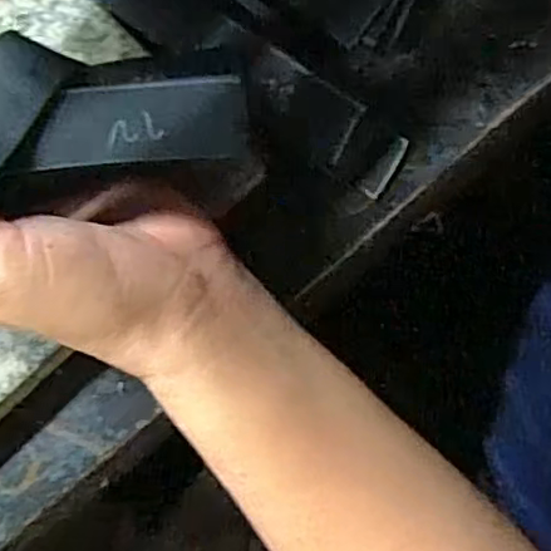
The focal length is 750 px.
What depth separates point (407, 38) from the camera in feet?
1.00

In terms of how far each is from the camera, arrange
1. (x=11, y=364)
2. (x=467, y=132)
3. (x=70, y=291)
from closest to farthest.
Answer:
(x=70, y=291) → (x=11, y=364) → (x=467, y=132)

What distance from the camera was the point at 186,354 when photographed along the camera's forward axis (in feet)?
0.79

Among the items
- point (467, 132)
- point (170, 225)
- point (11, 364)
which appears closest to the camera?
point (170, 225)

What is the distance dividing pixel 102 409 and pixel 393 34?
7.50 inches

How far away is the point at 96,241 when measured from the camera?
227 millimetres

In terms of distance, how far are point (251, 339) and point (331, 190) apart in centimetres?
7.9

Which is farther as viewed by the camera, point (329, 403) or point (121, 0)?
point (121, 0)

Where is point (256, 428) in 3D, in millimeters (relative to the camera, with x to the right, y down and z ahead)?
(-6, 49, 245)

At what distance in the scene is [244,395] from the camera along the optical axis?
245 millimetres

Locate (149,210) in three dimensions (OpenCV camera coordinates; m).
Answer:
(-0.043, -0.022, 0.253)

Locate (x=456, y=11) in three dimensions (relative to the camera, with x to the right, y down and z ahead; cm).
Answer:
(7.6, -11.1, 31.1)

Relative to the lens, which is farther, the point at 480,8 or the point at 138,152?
the point at 480,8

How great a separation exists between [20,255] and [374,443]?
13.5 centimetres

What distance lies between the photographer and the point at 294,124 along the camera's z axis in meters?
0.29

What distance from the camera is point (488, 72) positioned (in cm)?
30.7

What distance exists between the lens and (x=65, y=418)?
29.0 cm

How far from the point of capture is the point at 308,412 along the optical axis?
25.6 centimetres

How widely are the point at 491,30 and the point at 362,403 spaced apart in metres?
0.16

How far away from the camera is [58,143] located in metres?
0.23

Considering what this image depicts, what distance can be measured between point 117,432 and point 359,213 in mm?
127

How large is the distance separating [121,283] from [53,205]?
5.3 cm

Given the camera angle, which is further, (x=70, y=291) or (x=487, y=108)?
(x=487, y=108)
